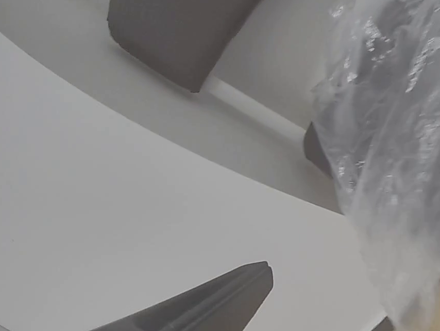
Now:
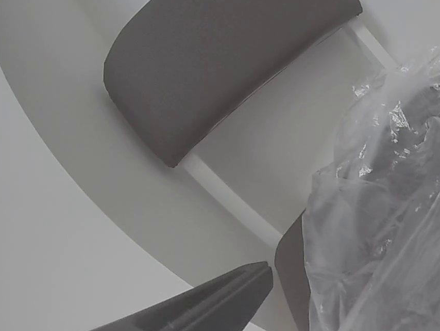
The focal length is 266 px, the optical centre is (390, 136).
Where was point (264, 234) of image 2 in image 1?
[289, 132]
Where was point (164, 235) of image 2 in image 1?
[210, 144]
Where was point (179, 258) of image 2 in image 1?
[229, 159]
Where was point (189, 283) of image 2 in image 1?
[243, 175]
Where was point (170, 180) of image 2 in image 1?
[196, 104]
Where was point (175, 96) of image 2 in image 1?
[186, 27]
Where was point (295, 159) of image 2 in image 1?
[297, 67]
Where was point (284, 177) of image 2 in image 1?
[290, 86]
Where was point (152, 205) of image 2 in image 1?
[192, 123]
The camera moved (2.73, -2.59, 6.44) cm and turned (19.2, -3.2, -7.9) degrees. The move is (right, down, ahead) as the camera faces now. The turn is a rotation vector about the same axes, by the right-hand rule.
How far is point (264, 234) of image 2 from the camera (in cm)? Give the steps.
In image 1: (289, 132)
Lens distortion: too large to triangulate
Estimated depth ~ 33.8 cm
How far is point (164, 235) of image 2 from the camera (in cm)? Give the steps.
In image 1: (210, 144)
Lens distortion: too large to triangulate
Estimated depth ~ 20.3 cm
